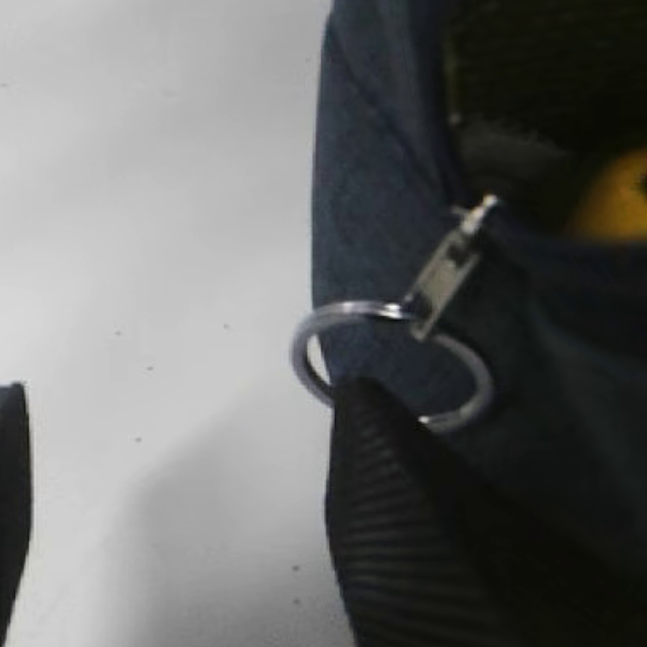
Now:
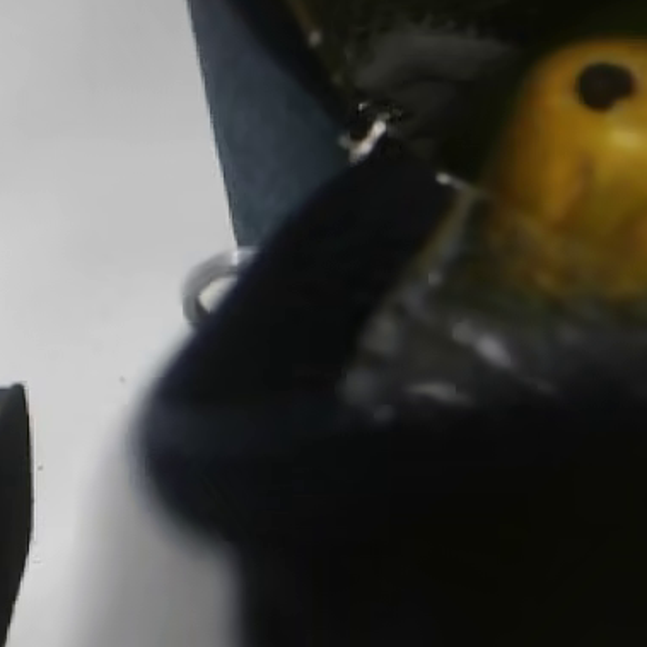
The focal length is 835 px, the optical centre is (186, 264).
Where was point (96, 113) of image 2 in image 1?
[218, 121]
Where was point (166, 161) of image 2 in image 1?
[274, 167]
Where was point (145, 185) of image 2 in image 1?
[254, 184]
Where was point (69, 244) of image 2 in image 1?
[181, 221]
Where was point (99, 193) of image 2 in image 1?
[213, 185]
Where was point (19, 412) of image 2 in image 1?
on the gripper
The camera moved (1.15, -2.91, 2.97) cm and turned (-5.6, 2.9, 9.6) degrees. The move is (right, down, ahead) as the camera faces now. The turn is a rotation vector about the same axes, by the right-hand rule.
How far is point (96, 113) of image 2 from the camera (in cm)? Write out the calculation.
Same point in image 1: (218, 121)
Lens distortion: small
Corrected for the turn = (218, 121) rotated by (5.6, -2.9, -9.6) degrees = (144, 36)
Shift in y = 36 - 113 = -77 px
Pixels from centre = 36 - 264 = -228 px
Depth = (focal length * move down - pixels from centre * move ahead) / shift = (835 * (-2.91) - (-228) * 2.97) / (-77) = (-2429.85 - (-677.16)) / (-77) = -1752.69 / (-77) = 22.8 cm
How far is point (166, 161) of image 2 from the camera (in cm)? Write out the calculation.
Same point in image 1: (274, 167)
Lens distortion: small
Corrected for the turn = (274, 167) rotated by (5.6, -2.9, -9.6) degrees = (208, 74)
Shift in y = 74 - 161 = -87 px
Pixels from centre = 74 - 264 = -190 px
Depth = (focal length * move down - pixels from centre * move ahead) / shift = (835 * (-2.91) - (-190) * 2.97) / (-87) = (-2429.85 - (-564.3)) / (-87) = -1865.55 / (-87) = 21.4 cm
